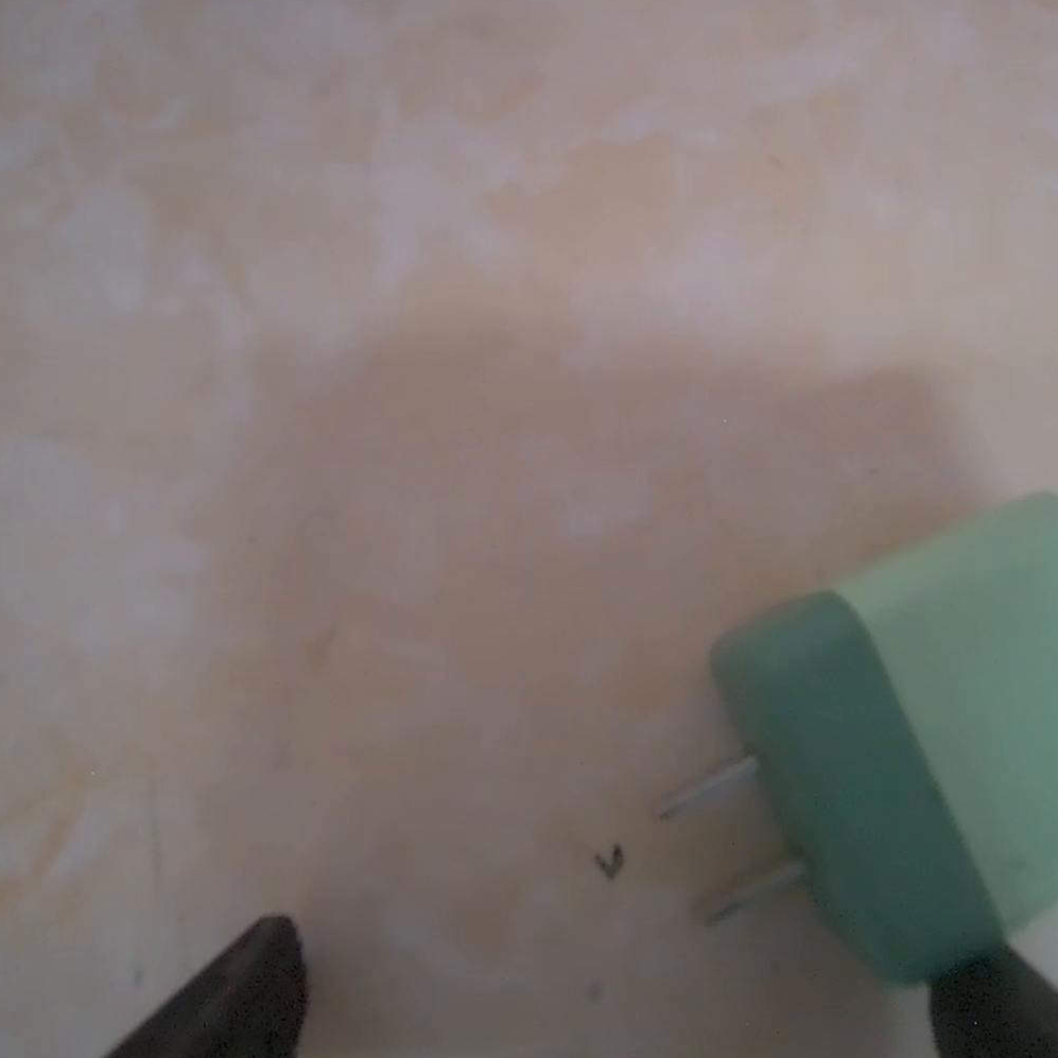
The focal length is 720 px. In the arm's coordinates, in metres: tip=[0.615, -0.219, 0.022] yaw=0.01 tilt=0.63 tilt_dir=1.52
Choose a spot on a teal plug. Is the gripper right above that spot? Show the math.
Teal plug: pixel (944, 846)
Spot straight below the gripper: (610, 955)
Error right in the image ≈ 0.035 m
Error up in the image ≈ 0.019 m
Image right, in the arm's axes = (cos(yaw), sin(yaw)) = (cos(0.01), sin(0.01)) = (1.000, 0.010)
Image up, in the arm's axes = (-sin(yaw), cos(yaw)) = (-0.010, 1.000)
Move = error right × image right + error up × image up = 0.035 × (1.000, 0.010) + 0.019 × (-0.010, 1.000) = (0.035, 0.019) m
Goal = tip + move = (0.615, -0.219) + (0.035, 0.019) = (0.650, -0.200) m
Distance to move = √(0.035² + 0.019²) = 0.040 m
Lined up (within 0.02 m)? 0.040 ≥ 0.02, so no
